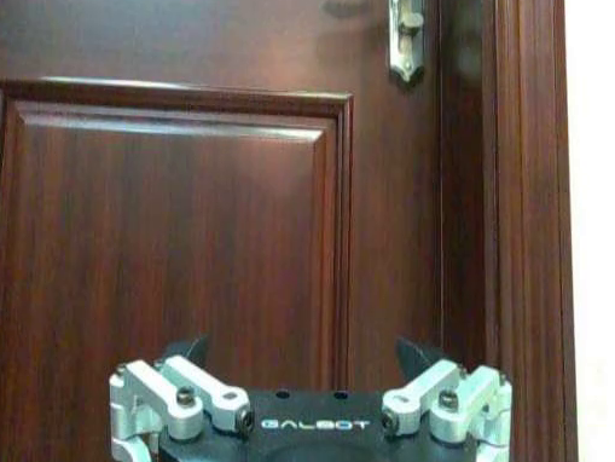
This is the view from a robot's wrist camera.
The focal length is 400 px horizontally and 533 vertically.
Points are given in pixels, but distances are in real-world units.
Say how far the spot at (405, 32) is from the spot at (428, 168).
13.4 cm.
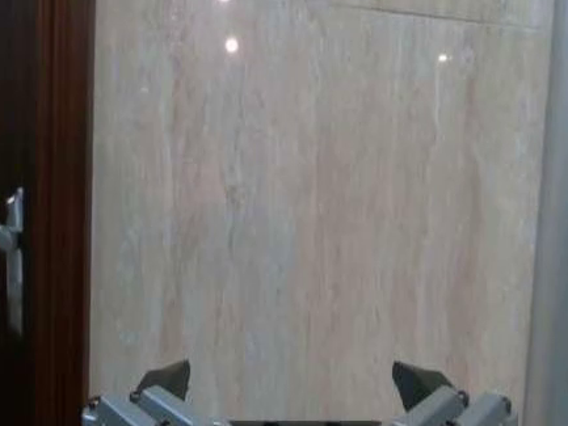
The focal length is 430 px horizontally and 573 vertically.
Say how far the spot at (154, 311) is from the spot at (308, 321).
17.8 cm.
